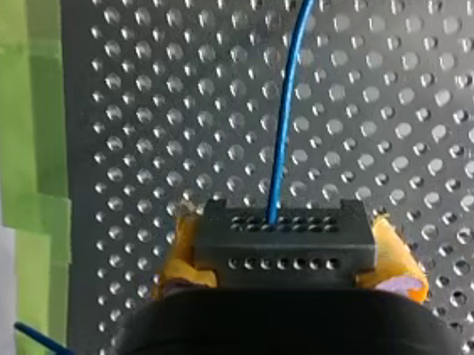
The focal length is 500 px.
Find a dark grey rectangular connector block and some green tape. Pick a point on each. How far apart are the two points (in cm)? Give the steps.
Dark grey rectangular connector block: pixel (310, 251), depth ≈ 11.3 cm
Green tape: pixel (26, 21), depth ≈ 32.1 cm
Difference across the image ≈ 19.9 cm
Depth difference = 32.1 − 11.3 = 20.8 cm
Total distance = √(difference across the image² + depth difference²) = √(19.9² + 20.8²) = 28.8 cm
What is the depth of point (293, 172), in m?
0.309
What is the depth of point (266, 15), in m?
0.295
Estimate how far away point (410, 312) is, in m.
0.082
